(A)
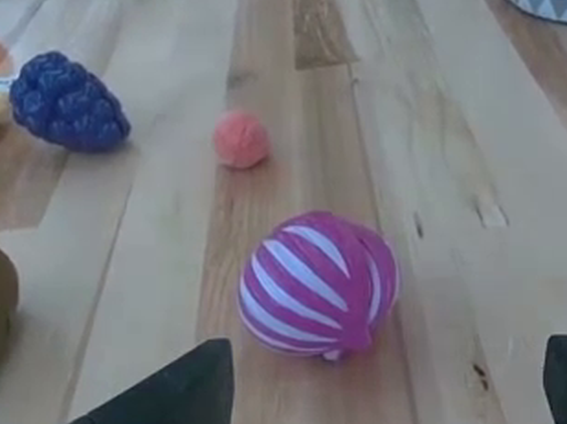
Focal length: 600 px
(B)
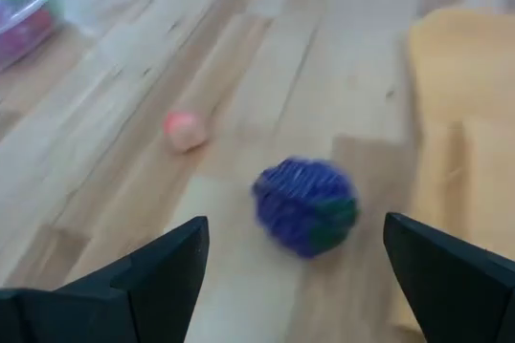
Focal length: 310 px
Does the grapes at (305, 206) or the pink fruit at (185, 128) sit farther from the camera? the pink fruit
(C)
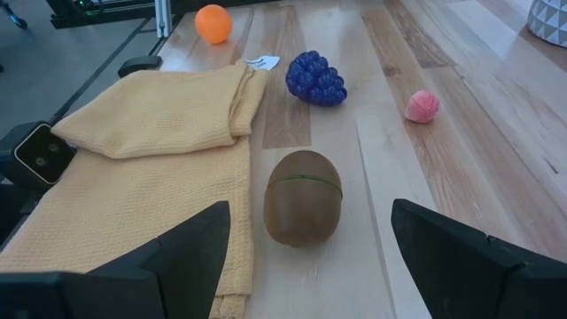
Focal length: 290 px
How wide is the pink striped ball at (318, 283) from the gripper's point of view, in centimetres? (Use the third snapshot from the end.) approx. 4.9 centimetres
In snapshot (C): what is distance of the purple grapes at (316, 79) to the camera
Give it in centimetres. approx. 27.6 centimetres
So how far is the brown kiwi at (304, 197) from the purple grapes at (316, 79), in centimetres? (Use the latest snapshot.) approx. 14.5 centimetres
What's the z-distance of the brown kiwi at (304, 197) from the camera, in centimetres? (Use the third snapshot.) approx. 17.3 centimetres
